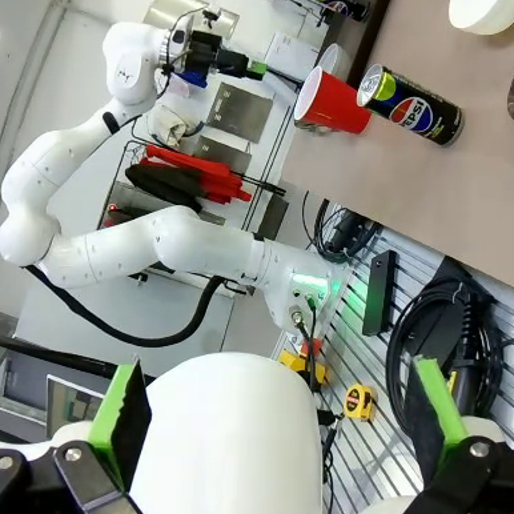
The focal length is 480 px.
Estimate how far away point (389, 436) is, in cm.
66.8
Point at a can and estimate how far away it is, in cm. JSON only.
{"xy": [393, 96], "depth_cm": 47.9}
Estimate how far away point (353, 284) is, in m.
0.966
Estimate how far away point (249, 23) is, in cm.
449.2
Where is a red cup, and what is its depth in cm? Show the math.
Location: (325, 103)
Endpoints: (323, 127), (345, 83)
Apparent size = sqrt((345 - 323)**2 + (127 - 83)**2) = 49 px
Real size ~ 8.5 cm
Depth = focal length * real size / apparent size = 480 * 8.5 / 49 = 83.3 cm
